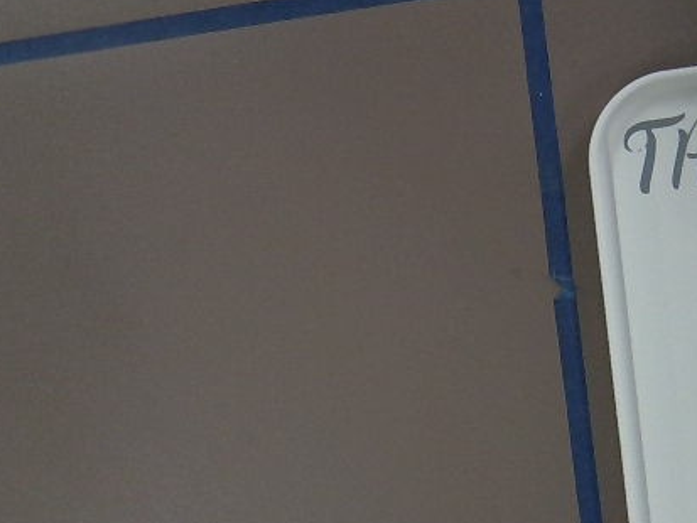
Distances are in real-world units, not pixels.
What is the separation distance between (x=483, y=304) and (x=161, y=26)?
188 mm

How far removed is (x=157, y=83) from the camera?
1.195 feet

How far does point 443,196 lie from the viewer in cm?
34.6

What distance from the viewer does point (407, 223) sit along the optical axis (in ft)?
1.14

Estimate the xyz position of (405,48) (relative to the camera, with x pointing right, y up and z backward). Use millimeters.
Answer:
(25, 92, -347)

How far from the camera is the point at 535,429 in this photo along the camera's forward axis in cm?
34.0

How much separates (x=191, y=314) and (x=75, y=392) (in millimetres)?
67

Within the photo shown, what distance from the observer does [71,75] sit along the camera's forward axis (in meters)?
0.37

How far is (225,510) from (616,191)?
0.23 metres

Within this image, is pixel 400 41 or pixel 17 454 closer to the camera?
pixel 400 41

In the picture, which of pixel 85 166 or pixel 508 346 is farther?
pixel 85 166

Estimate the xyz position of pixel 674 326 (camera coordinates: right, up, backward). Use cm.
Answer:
(14.1, -2.8, -32.8)

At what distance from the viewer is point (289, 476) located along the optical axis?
1.175ft

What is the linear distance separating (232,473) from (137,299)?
0.09 meters

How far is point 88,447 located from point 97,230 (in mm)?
101

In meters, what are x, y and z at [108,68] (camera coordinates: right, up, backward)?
(-0.106, 0.085, -0.367)

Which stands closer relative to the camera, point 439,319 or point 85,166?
point 439,319

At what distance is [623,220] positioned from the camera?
1.086 ft

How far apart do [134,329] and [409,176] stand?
144mm

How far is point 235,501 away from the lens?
36.2cm

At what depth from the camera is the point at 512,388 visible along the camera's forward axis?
342 millimetres
